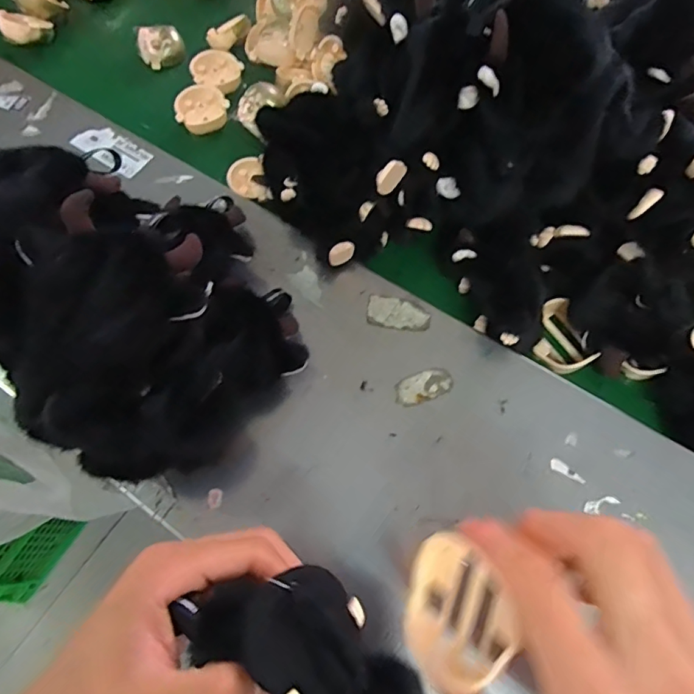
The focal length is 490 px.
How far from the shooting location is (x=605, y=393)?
377mm

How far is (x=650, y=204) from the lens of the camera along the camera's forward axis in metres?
0.343

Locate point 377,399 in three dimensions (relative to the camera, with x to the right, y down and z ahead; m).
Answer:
(0.022, 0.038, 0.351)

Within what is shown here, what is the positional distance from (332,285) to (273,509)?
0.175 m

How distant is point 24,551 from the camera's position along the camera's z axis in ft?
2.761

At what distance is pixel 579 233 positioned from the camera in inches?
14.64

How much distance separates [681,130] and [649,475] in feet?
0.764

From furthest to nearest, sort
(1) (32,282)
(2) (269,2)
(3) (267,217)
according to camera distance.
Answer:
(2) (269,2), (3) (267,217), (1) (32,282)

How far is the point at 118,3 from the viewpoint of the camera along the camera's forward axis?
563 millimetres

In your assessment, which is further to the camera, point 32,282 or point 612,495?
point 612,495

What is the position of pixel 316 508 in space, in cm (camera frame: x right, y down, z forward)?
(-2.0, 10.8, 32.5)

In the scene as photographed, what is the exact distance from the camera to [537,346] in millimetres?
386

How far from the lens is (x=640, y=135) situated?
32.0cm

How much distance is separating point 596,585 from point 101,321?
0.257 m

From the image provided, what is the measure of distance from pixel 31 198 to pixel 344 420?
9.37 inches

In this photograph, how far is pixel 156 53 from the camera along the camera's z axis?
511 mm

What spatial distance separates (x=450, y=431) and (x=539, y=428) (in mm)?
61

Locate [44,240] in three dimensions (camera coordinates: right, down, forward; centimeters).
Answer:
(-17.3, -6.1, 27.8)

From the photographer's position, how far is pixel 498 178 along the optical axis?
35.2 cm

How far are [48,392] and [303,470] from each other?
0.160m

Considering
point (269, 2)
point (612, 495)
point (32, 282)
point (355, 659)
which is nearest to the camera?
point (355, 659)

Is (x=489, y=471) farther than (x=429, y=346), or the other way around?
(x=429, y=346)
